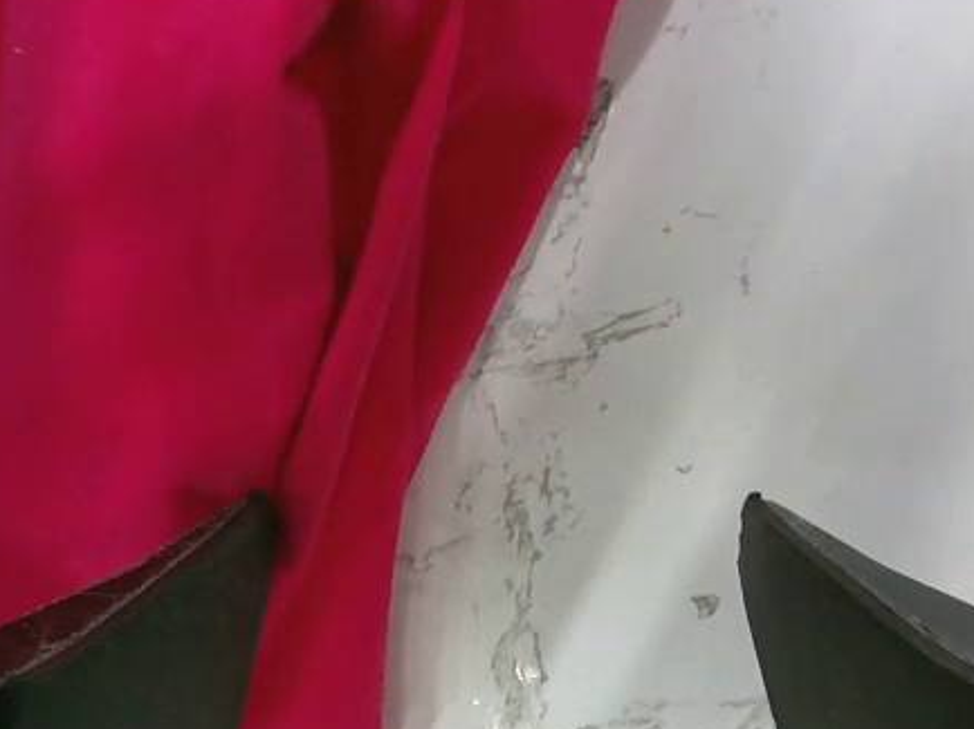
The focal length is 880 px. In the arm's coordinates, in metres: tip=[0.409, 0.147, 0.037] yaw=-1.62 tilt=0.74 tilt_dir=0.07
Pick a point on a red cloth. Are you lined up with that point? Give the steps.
Red cloth: at (187, 146)
Spot straight below the gripper: (517, 491)
Gap right in the image ≈ -0.048 m
Gap up in the image ≈ 0.062 m
Image right, in the arm's axes = (cos(yaw), sin(yaw)) = (cos(-1.62), sin(-1.62)) = (-0.049, -0.999)
Image up, in the arm's axes = (-sin(yaw), cos(yaw)) = (0.999, -0.049)
Move = gap right * image right + gap up * image up = -0.048 * (-0.049, -0.999) + 0.062 * (0.999, -0.049) = (0.064, 0.045) m
Goal = tip + move = (0.409, 0.147) + (0.064, 0.045) = (0.473, 0.192) m
Length of the move = sqrt(0.064^2 + 0.045^2) = 0.078 m
Lined up (within 0.02 m)? 0.078 >= 0.02, so no
